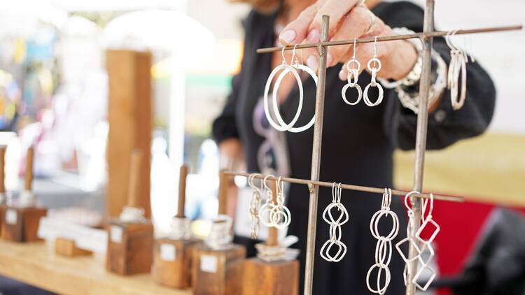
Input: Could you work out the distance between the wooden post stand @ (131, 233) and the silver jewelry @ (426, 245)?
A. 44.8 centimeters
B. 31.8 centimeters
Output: A
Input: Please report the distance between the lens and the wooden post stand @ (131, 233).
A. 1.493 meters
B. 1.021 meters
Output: B
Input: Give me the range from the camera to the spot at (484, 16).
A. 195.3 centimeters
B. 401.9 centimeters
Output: A
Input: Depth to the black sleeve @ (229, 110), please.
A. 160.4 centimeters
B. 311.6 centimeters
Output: A
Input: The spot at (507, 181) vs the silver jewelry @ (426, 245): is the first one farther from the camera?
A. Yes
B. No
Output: A
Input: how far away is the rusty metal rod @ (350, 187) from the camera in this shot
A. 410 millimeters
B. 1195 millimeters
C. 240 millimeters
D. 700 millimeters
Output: D
